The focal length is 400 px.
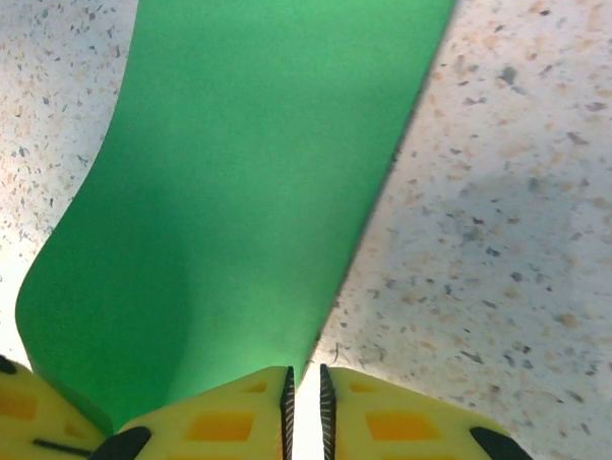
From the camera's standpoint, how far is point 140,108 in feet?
0.460

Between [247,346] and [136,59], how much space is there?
0.352 feet

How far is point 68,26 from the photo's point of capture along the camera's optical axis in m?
0.157

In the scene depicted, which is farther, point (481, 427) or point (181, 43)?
point (181, 43)

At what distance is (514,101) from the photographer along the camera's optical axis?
9.4 cm

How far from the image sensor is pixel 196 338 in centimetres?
13.2

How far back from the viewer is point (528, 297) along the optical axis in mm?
94

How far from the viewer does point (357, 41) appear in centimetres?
10.8

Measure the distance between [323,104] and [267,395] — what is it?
3.07 inches

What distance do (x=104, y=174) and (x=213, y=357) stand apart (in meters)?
0.080

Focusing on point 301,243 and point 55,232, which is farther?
point 55,232

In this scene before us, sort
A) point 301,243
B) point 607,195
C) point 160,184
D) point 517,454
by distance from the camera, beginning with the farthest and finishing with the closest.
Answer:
point 160,184 > point 301,243 > point 607,195 > point 517,454

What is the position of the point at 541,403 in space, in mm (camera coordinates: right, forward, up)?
(56, 93, -41)

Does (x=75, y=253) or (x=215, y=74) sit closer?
(x=215, y=74)

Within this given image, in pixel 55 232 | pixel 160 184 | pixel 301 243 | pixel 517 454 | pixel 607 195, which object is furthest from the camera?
pixel 55 232

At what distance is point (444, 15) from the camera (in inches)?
3.91

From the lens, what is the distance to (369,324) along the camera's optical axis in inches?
4.32

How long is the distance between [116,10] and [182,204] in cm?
7.9

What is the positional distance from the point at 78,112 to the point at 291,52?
0.312 ft

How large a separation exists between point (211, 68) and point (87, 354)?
4.71 inches

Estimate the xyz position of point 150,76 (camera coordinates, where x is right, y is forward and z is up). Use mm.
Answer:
(-54, 138, 53)

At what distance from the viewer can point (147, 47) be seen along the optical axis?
0.139 m

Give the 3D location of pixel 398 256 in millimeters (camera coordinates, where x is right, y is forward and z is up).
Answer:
(24, 106, -7)
